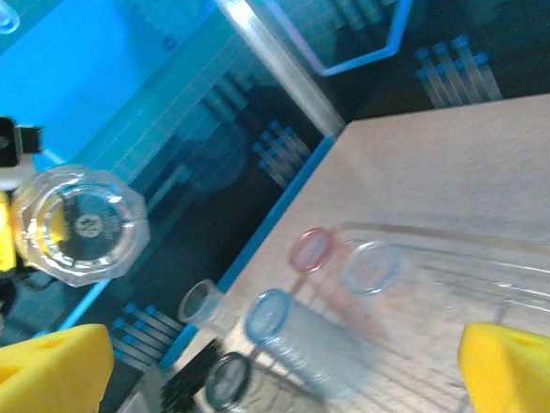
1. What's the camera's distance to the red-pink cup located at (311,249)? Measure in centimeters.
42.4 centimeters
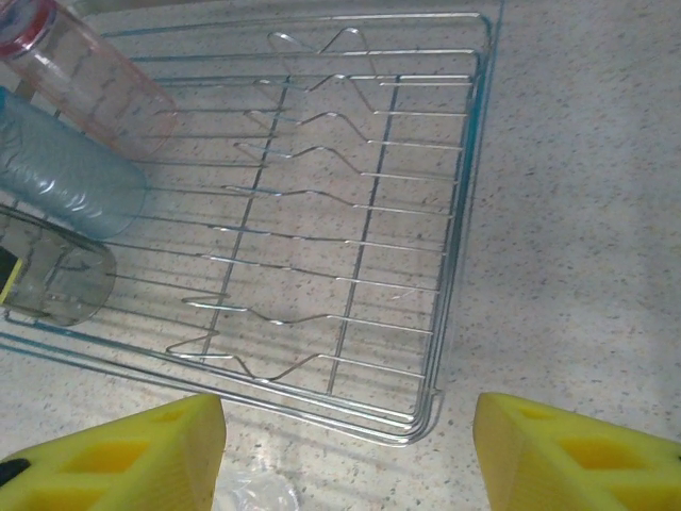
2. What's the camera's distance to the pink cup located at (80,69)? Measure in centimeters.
33.4 centimeters
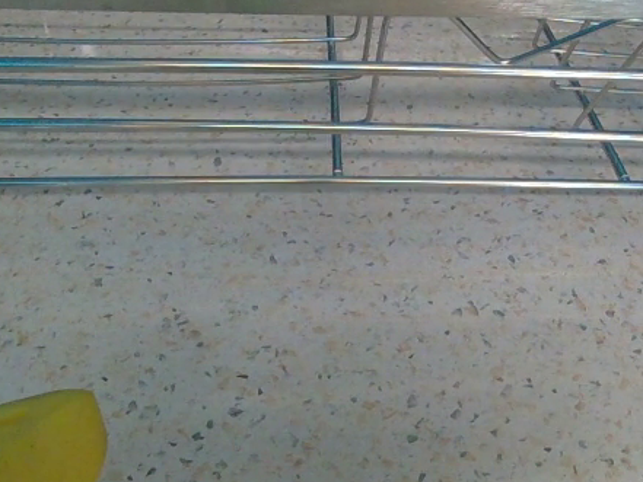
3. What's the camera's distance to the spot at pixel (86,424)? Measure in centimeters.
9.5 centimeters
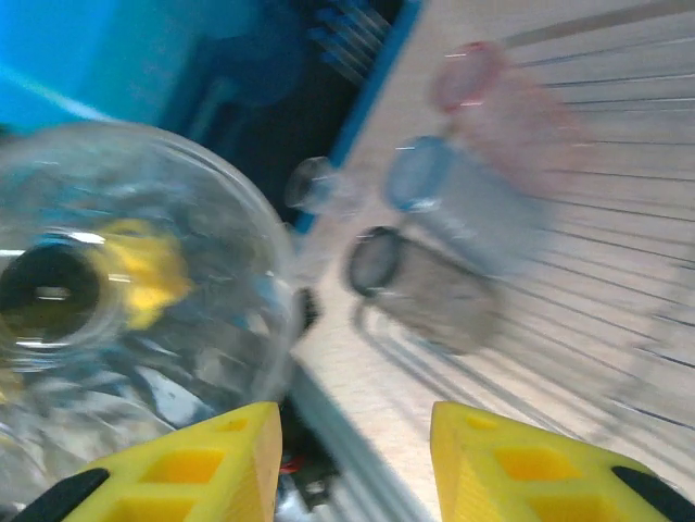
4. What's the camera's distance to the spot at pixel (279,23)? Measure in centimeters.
71.3 centimeters
